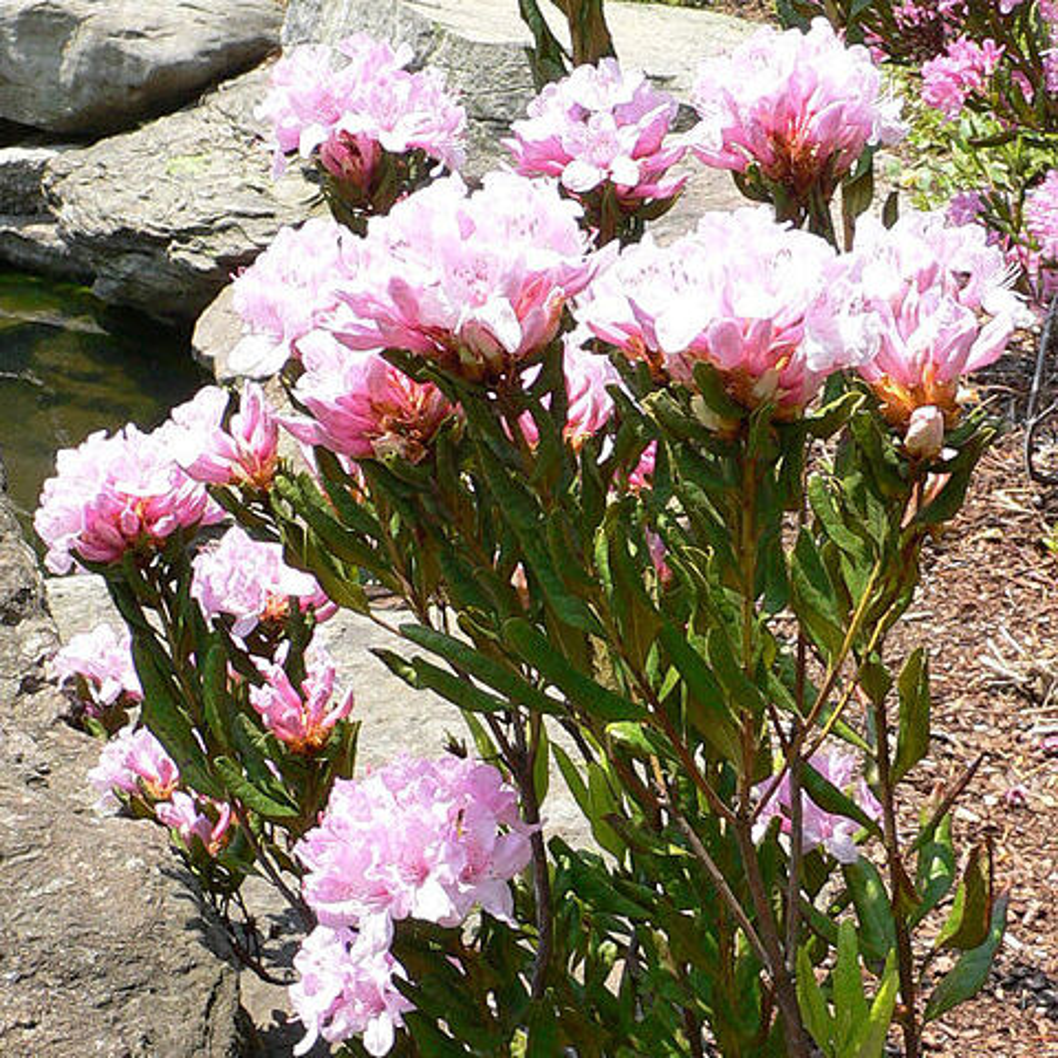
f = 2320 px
Q: Estimate the real-world distance between the plant stem at (536,851) and the green leaf at (170,721). Report lengths in centimeters. Number only.
A: 14.8
Q: closest to cam between the pink flower at (721,307) and the green leaf at (170,721)?
A: pink flower
Q: ok so the plant stem at (536,851) and the spot at pixel (426,351), which one is further away from the camera in this shot
A: plant stem at (536,851)
Q: Need the closer of the spot at pixel (82,516) and the spot at pixel (895,265) to the camera.
A: spot at pixel (895,265)
Q: For this image, determine the depth of the spot at pixel (728,150). Report lengths in centimeters. Number only.
A: 76.7
Q: Measure the pink flower at (721,307) to the spot at pixel (82,516), straight line. Report lengths in centimeters. Number only.
A: 26.4
